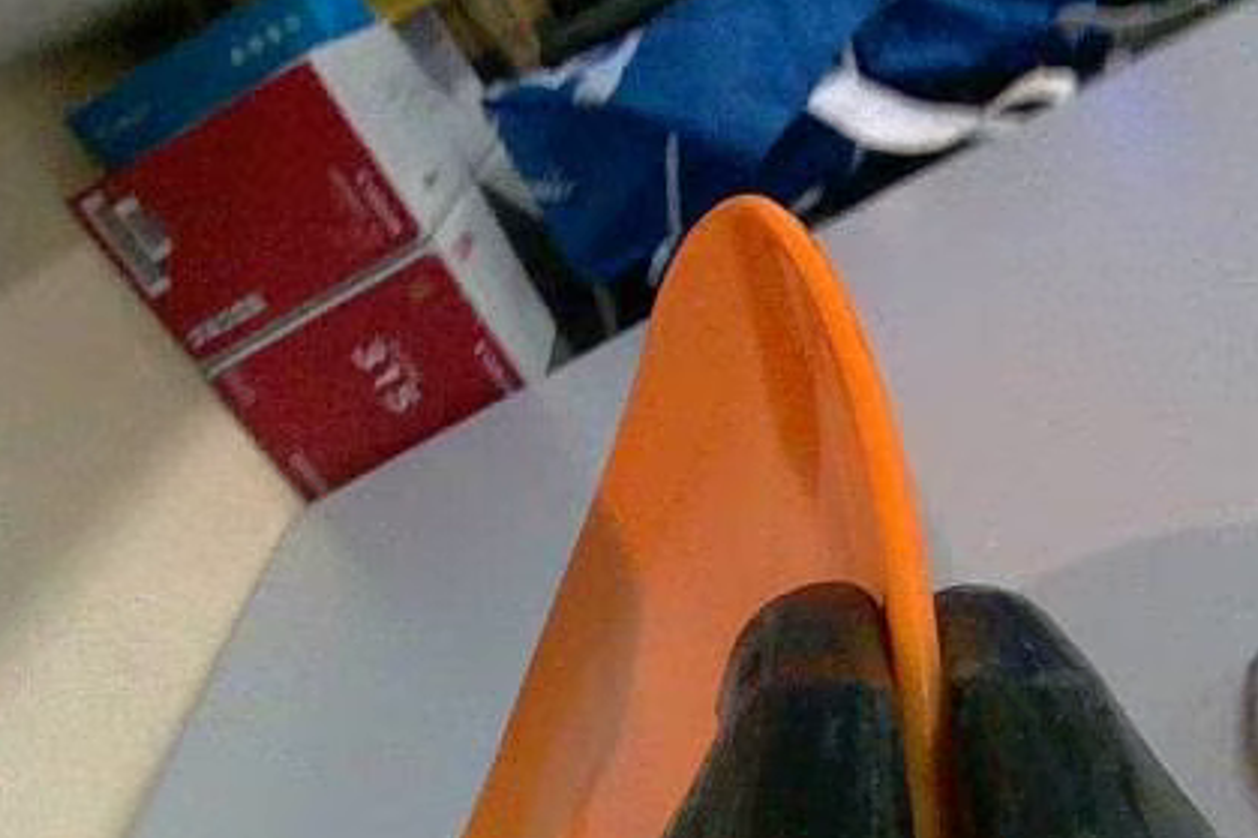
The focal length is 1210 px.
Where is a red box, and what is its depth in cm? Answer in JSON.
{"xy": [349, 187], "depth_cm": 63.8}
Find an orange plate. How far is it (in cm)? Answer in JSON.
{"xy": [758, 473], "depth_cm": 15.2}
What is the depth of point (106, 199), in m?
0.635
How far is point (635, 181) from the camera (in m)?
0.730
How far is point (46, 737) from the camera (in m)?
0.458
